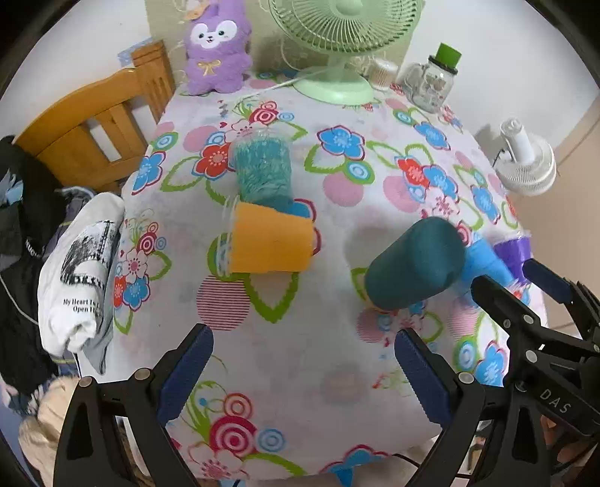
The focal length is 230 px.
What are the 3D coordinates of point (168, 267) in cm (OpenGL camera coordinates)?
(-15.2, -0.7, -23.1)

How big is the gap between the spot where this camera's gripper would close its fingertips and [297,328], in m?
0.098

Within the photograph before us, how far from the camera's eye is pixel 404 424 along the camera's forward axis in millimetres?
192

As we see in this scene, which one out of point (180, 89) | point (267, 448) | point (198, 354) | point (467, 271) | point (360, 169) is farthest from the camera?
point (180, 89)

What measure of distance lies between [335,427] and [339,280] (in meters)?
0.160

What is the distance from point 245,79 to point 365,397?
60.7 centimetres

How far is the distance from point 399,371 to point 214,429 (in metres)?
0.206

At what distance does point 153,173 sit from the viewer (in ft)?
0.901

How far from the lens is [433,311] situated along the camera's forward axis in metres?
0.240

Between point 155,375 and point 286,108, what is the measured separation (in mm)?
420

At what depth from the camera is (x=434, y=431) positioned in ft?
0.614

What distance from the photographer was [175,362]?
0.075 metres

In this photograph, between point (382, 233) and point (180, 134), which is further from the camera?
point (180, 134)

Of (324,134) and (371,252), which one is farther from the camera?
(324,134)

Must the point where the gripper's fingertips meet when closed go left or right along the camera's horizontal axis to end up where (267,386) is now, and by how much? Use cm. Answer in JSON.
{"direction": "left", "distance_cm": 3.3}

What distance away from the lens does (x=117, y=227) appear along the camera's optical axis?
39.6cm

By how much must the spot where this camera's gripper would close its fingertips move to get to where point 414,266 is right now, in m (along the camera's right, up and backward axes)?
(0.079, 0.031, -0.018)

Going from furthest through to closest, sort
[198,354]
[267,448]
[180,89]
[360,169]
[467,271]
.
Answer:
[180,89] → [360,169] → [467,271] → [267,448] → [198,354]

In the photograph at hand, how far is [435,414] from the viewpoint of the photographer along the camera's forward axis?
0.062m

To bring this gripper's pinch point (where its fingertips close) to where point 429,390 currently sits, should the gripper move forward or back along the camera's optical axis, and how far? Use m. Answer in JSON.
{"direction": "back", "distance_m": 0.059}

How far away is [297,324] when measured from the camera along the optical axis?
22.5cm

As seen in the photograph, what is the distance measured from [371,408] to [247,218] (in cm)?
22.5

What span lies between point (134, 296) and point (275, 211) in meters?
0.191

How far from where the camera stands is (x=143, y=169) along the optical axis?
276mm

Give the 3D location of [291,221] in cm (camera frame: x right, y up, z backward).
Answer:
(-1.0, 3.5, -20.3)

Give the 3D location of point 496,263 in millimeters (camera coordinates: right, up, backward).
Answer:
(234, -4, -205)

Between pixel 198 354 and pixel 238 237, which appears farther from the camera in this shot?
pixel 238 237
